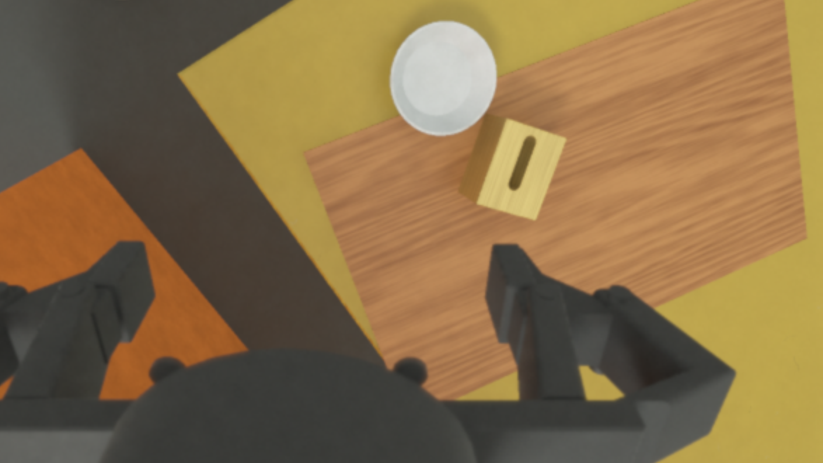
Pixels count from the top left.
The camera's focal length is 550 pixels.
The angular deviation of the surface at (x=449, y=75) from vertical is 90 deg.
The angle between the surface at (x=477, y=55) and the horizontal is 52 deg.
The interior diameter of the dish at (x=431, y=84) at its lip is 75 mm.
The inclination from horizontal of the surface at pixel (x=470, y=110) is 51 deg.
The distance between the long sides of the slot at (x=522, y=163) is 10 mm.
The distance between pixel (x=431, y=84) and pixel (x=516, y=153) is 79 mm.
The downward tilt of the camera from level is 66 deg.
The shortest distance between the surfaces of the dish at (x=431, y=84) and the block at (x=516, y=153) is 9 mm.
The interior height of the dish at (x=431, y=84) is 14 mm.
